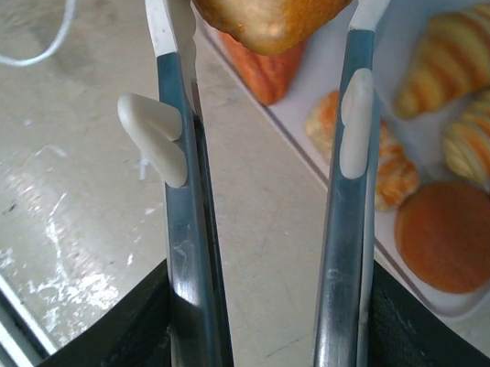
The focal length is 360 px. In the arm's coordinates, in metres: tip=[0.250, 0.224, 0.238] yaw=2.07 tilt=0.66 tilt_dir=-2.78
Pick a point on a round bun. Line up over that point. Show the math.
Round bun: at (450, 233)
Where the gripper would land: (242, 229)
Offset right in the picture ~ 0.169 m
Offset up in the picture ~ -0.004 m
Picture right, in the arm's axes = (cos(yaw), sin(yaw)) = (cos(2.07), sin(2.07)) = (-0.479, 0.878)
Picture up, in the arm's axes = (-sin(yaw), cos(yaw)) = (-0.878, -0.479)
Move = offset right * picture right + offset up * picture up = 0.169 * (-0.479, 0.878) + (-0.004) * (-0.878, -0.479) = (-0.077, 0.150) m
Target = tip + move = (0.250, 0.224) + (-0.077, 0.150) = (0.173, 0.374) m
Distance to move = sqrt((-0.077)**2 + 0.150**2) = 0.169 m
Already lined up (within 0.02 m)? 0.169 >= 0.02, so no
